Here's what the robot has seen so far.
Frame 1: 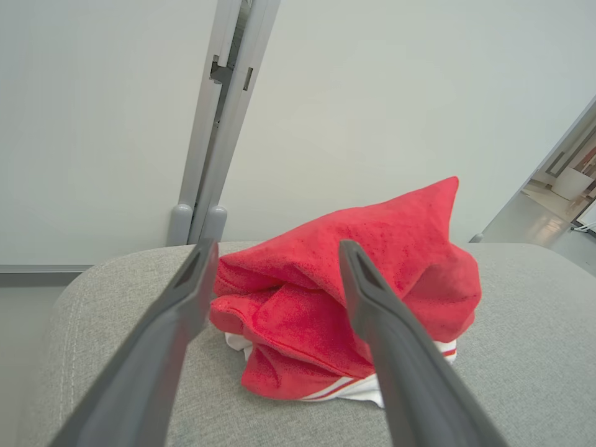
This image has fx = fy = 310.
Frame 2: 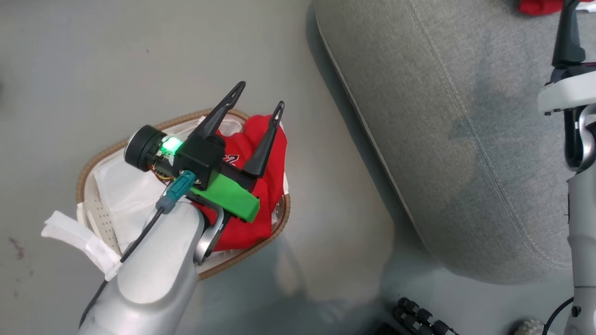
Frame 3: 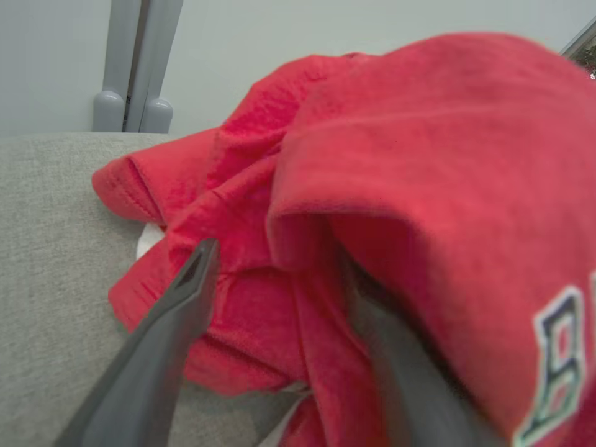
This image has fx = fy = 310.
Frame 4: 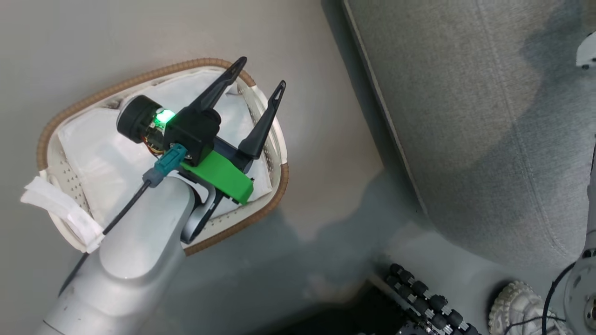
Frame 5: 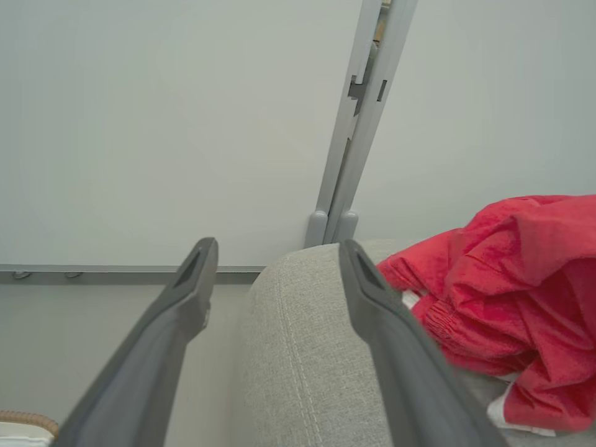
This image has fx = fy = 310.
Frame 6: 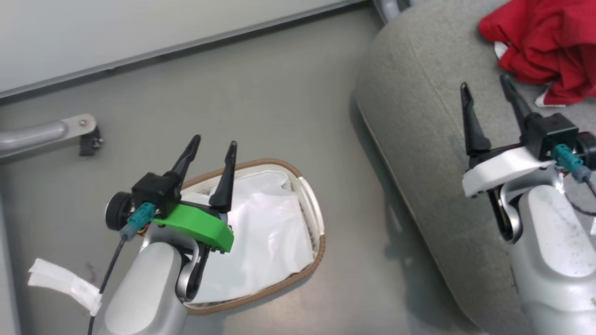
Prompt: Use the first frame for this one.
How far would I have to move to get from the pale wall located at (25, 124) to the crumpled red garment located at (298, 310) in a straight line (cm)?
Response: 45

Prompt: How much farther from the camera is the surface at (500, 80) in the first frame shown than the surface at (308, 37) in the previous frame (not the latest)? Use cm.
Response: 22

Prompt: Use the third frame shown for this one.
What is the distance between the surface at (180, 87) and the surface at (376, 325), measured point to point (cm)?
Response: 47

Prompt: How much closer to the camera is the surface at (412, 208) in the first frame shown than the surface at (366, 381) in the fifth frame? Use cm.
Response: 4

